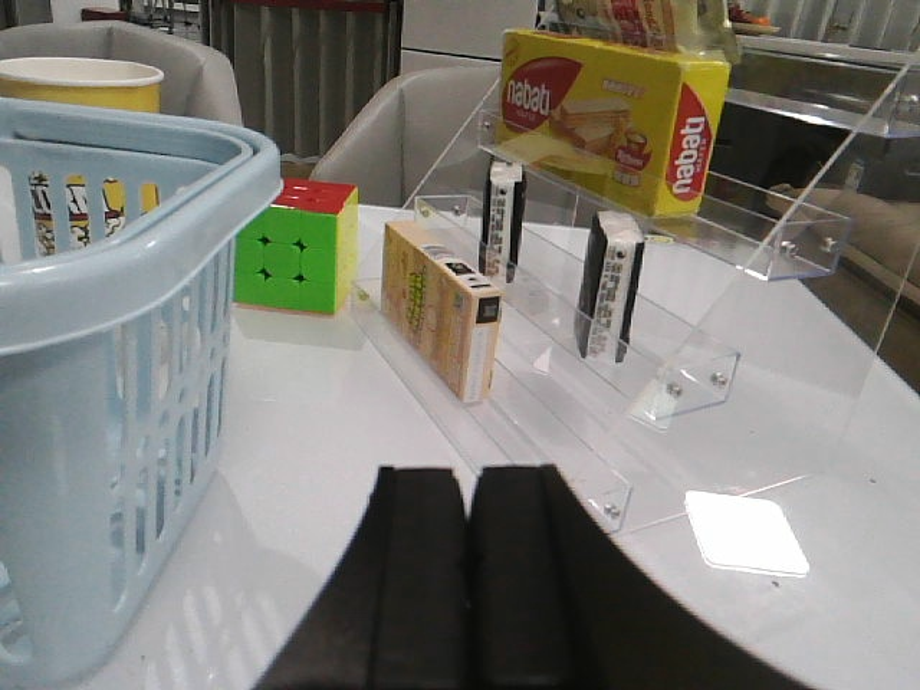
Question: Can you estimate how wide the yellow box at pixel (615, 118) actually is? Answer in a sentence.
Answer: Side to side, the width of the yellow box at pixel (615, 118) is about 9.1 centimeters.

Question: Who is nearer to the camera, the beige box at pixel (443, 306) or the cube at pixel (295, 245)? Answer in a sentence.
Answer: Between the beige box at pixel (443, 306) and the cube at pixel (295, 245), the one closer to the camera is the beige box.

